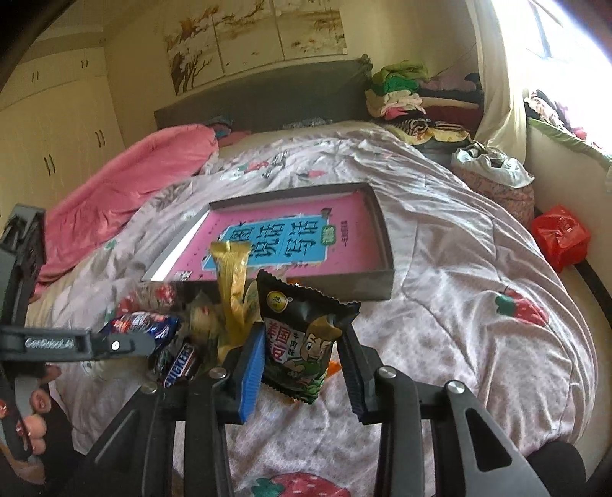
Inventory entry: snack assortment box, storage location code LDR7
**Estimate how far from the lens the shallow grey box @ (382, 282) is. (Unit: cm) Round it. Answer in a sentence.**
The depth is 20 cm.

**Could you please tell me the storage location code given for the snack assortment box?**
LDR7

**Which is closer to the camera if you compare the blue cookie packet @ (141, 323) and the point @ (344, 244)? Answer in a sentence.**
That would be the blue cookie packet.

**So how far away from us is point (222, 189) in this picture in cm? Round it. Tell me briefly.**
Estimated at 54 cm.

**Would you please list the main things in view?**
Bed, box, snack packets, gripper, clothes, cupboards, curtain

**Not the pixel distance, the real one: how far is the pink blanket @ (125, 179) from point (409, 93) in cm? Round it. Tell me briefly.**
Around 176 cm, point to point.

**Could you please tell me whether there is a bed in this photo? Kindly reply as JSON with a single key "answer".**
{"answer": "yes"}

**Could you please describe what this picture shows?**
A gripper is positioned by a black snack packet in a bedroom, with other packets and a pink-and-blue printed box on a strawberry-patterned bed cover.

